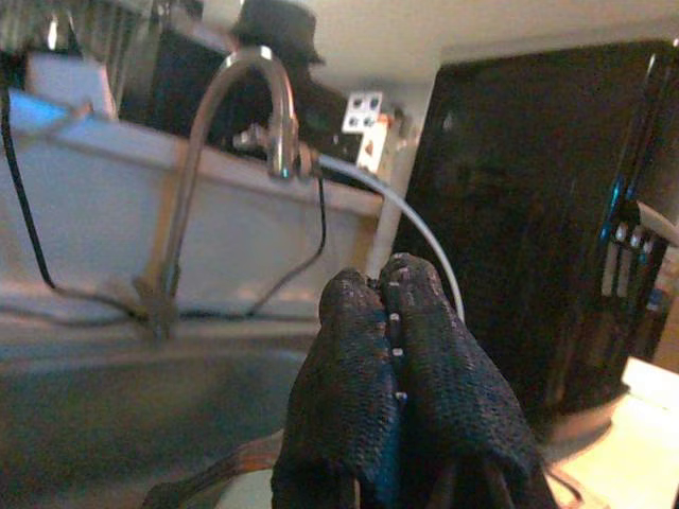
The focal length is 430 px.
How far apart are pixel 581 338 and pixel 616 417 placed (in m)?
0.273

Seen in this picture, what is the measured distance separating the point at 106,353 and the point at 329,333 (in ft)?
1.531

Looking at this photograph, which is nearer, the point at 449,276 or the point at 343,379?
the point at 343,379

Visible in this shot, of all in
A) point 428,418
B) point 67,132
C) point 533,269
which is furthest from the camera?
point 533,269

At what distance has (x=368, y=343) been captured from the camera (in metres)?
0.067

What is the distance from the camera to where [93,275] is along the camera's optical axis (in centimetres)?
49.5

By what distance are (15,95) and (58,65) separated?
0.048 meters

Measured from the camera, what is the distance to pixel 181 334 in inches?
21.05

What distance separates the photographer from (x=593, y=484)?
451 millimetres

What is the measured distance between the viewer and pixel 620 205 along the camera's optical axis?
45.6 centimetres

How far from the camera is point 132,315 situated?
524 millimetres

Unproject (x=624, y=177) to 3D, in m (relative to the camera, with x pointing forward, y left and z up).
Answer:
(0.449, -0.296, 0.084)

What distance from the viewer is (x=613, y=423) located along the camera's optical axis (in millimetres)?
641

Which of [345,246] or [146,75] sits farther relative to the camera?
[345,246]

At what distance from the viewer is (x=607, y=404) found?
571 millimetres

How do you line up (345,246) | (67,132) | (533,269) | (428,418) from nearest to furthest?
(428,418) < (67,132) < (533,269) < (345,246)

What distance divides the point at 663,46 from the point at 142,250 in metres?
0.613

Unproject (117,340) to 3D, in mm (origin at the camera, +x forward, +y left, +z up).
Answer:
(481, 252, -94)

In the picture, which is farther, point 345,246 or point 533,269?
point 345,246

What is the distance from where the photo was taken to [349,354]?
6.4cm

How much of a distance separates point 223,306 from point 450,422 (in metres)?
0.604

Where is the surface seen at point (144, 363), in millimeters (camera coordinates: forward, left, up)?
(475, 218, -117)

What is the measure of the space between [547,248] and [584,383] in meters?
0.185
